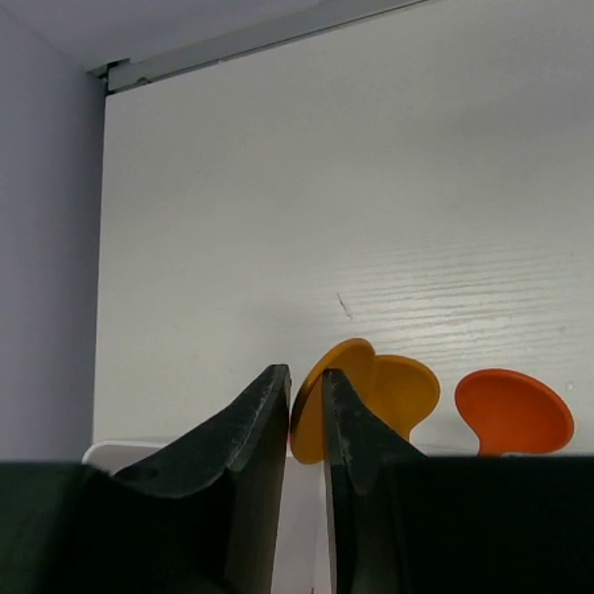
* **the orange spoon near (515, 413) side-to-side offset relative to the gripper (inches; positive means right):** 2.9
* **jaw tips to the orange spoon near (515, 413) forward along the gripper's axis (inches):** 0.3
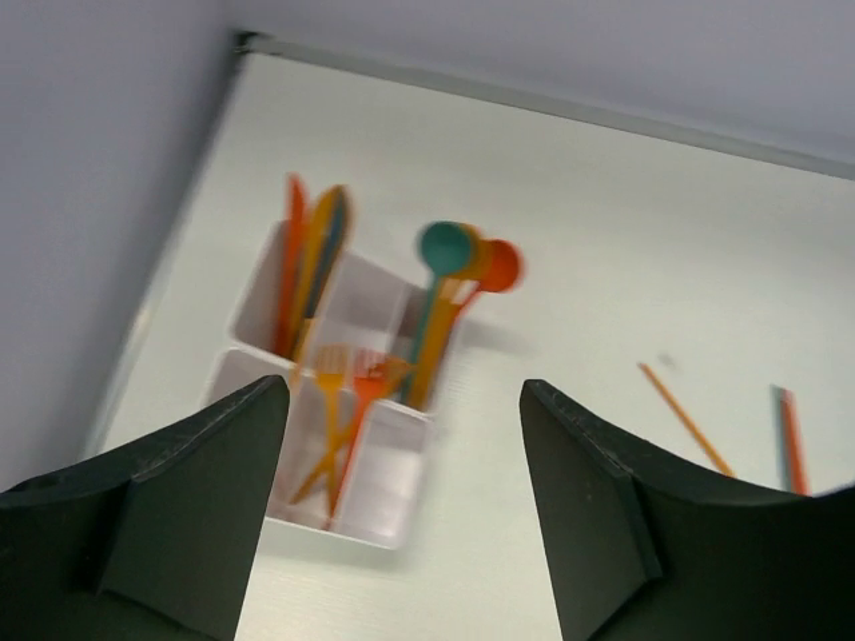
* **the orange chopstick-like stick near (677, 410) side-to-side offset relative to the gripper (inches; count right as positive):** 9.4
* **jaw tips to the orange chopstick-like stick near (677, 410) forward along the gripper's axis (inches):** 6.5
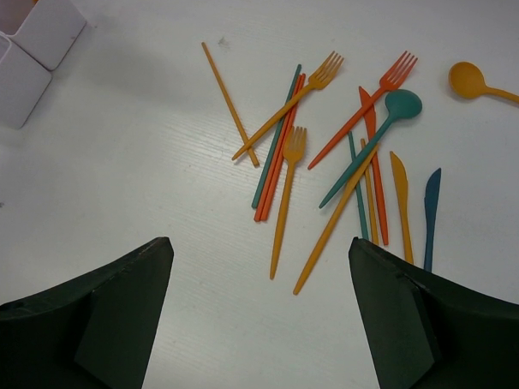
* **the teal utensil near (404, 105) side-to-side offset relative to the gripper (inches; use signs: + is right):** 6.4
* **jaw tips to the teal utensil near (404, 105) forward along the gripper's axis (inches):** 9.6
